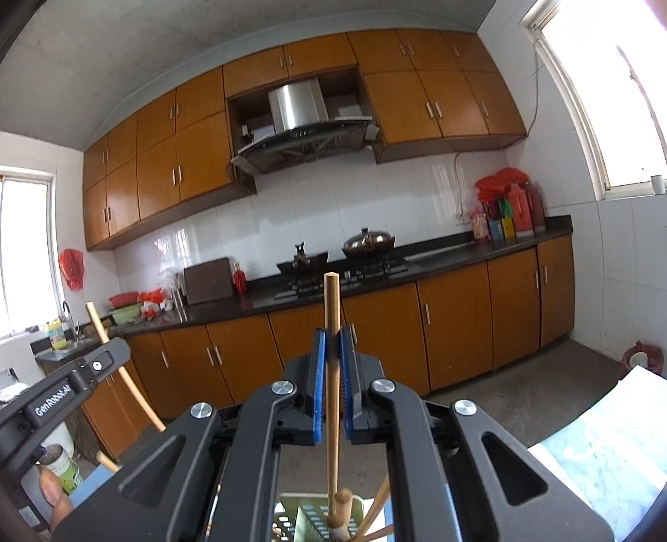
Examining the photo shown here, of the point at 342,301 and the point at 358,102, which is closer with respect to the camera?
the point at 342,301

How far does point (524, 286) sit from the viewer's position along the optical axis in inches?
47.36

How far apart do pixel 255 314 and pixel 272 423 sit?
1.284m

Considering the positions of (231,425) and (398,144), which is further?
(398,144)

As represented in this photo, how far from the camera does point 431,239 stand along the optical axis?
5.743ft

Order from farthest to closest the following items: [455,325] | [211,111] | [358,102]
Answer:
1. [358,102]
2. [211,111]
3. [455,325]

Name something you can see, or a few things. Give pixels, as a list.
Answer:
- can [62, 467]

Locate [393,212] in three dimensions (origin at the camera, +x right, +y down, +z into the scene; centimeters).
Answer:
(41.1, -40.3, 175.6)

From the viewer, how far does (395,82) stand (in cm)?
131.3

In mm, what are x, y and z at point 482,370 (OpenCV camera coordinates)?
(863, 576, 1277)

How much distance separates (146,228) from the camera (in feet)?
5.530

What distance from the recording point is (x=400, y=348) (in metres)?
1.274

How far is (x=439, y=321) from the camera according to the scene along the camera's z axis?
1249 millimetres

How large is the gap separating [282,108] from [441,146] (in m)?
1.059

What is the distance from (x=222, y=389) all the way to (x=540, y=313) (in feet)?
6.399

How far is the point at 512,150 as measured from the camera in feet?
5.094

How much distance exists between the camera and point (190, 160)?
1410mm

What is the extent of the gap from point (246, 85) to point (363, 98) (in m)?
0.791
